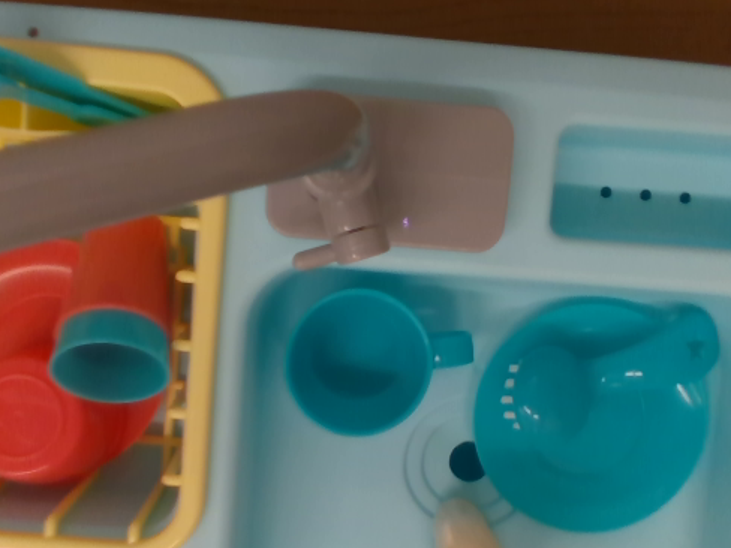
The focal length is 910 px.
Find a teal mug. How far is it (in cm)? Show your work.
Position in the image: (361, 358)
Endpoints: (294, 332), (424, 393)
Size in the image = √((424 - 294)² + (393 - 332)²) = 144 px
Physical size ≈ 5.7 cm
Depth = focal length · physical size / size in the image = 910 · 5.7 / 144 = 36.0 cm
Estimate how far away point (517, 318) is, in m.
0.397
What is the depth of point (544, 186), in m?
0.332
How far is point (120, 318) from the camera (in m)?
0.318
